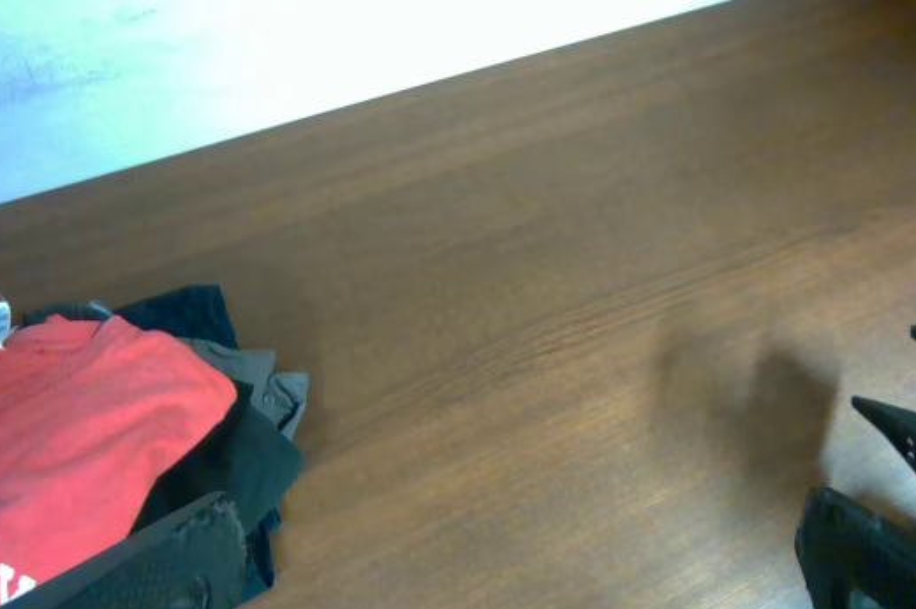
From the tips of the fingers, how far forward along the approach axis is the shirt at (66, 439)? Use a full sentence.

The approach depth from the fingertips to the shirt at (66, 439) is about 0.231 m.

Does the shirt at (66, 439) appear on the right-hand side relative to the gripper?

no

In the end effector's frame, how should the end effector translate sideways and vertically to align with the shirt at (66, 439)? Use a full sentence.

Aligning the claw with the shirt at (66, 439) in the end effector's frame takes 0.306 m to the left and 0.167 m down.

